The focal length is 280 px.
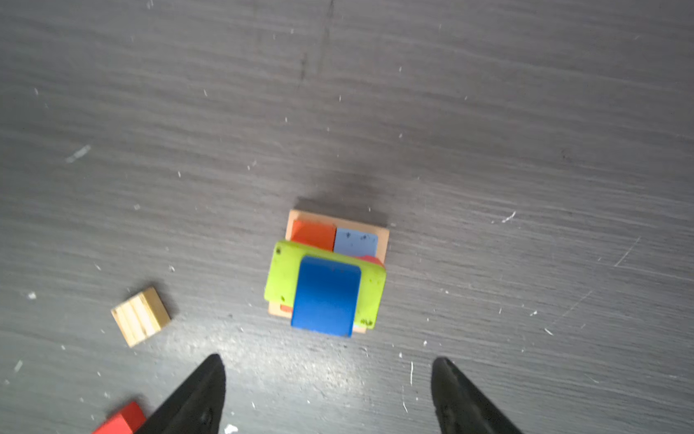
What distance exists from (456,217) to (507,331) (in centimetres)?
9.2

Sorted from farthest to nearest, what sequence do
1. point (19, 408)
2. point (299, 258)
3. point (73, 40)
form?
point (19, 408), point (73, 40), point (299, 258)

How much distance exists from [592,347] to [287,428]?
244 millimetres

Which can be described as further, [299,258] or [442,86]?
[442,86]

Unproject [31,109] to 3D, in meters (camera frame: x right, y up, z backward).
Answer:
(-0.255, 0.082, -0.207)

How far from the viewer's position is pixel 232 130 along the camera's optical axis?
0.209m

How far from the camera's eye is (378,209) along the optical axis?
0.214m

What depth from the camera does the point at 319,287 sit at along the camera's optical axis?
5.12 inches

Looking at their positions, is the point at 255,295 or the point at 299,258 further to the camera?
the point at 255,295

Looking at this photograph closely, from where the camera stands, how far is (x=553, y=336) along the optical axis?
22.3 cm

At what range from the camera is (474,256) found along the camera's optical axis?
0.714 ft

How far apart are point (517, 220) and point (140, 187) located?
294 mm

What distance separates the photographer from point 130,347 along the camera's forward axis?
221 millimetres

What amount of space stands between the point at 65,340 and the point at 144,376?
0.074 meters

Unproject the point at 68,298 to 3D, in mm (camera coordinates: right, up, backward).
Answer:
(-231, -63, -218)

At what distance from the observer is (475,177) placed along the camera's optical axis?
0.214m

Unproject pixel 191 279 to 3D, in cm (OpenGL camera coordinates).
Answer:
(-12.5, -4.7, -21.7)

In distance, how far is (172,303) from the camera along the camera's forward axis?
0.716 feet

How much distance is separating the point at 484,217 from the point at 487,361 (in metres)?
0.105

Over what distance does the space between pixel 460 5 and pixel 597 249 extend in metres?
0.197

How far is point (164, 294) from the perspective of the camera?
21.8 cm

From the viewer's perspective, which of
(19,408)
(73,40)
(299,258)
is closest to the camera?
(299,258)
